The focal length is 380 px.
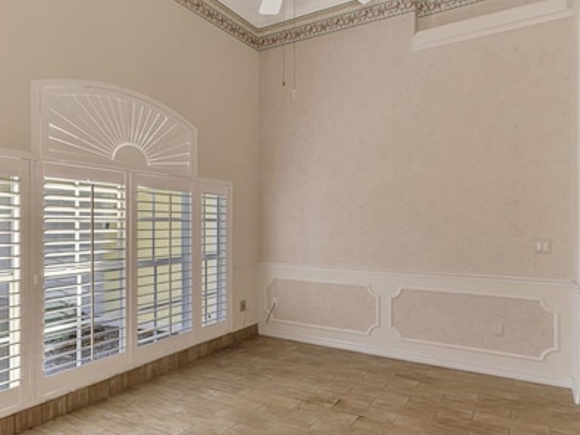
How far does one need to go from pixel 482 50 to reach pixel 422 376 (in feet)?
9.99

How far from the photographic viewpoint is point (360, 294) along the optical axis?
4.14m

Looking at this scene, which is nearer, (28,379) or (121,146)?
(28,379)

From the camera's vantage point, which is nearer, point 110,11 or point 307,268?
point 110,11

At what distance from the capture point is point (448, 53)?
360 centimetres

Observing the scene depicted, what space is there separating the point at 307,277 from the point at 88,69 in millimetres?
2911

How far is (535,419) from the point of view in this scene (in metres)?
2.60

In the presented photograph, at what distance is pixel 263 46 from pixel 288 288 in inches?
118

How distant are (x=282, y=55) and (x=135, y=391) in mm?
3860

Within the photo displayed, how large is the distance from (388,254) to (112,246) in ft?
8.43

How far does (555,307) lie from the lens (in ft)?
10.3

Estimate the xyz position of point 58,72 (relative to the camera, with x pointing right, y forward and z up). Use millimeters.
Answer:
(-1650, 2909, 1042)

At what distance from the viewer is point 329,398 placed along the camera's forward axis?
3.05 meters

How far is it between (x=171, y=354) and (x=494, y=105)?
3.78 meters

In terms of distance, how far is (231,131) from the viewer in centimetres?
443

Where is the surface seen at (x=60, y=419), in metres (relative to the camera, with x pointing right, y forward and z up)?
(-1.59, 2.85, -1.42)

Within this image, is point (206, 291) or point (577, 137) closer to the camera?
point (577, 137)

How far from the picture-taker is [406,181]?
384cm

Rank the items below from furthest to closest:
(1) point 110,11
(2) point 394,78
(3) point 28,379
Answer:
(2) point 394,78, (1) point 110,11, (3) point 28,379

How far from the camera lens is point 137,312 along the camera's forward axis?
3.39m

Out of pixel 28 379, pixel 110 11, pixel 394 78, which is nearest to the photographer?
pixel 28 379

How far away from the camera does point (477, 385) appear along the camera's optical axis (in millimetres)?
3174

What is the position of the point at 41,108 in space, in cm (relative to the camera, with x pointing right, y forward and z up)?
(-171, 282, 76)
